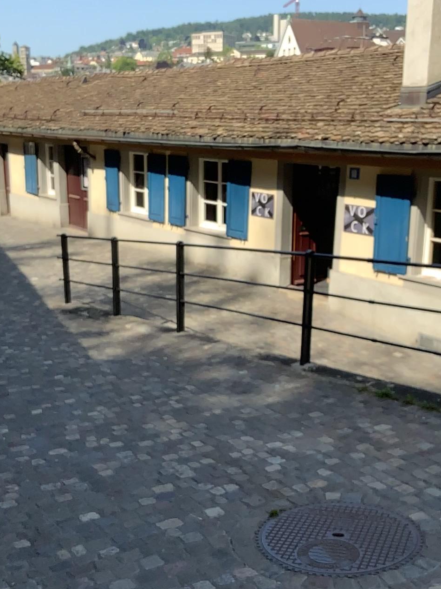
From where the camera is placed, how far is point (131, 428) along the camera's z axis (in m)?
4.95

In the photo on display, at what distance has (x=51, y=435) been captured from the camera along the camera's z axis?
15.9ft

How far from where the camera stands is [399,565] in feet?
9.70

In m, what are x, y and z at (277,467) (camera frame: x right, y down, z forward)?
(0.32, 0.97, 4.16)

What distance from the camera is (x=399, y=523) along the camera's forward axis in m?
3.33

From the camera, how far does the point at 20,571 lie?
123 inches

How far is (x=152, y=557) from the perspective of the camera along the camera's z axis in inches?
124

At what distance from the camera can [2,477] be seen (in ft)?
13.7

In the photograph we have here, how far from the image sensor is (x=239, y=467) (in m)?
4.19

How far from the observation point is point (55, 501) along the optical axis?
12.5 ft
